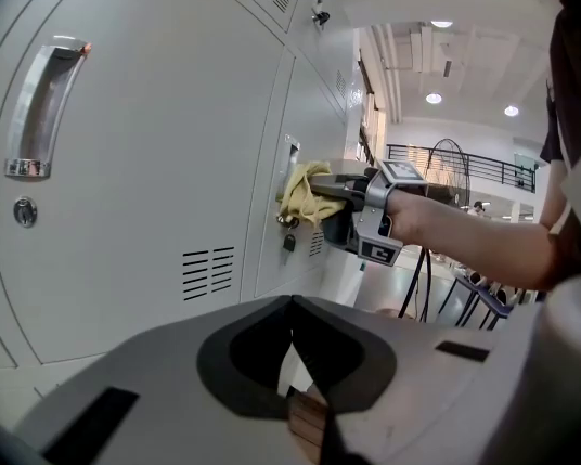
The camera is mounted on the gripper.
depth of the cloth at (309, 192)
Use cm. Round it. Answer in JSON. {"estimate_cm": 25}
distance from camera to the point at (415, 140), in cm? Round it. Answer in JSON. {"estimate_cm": 465}
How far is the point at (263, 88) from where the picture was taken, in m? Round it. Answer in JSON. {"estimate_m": 0.17}
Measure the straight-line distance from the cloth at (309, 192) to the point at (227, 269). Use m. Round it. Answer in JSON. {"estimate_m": 0.16}
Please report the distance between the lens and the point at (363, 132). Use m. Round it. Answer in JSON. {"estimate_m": 3.34}
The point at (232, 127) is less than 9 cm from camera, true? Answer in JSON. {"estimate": false}
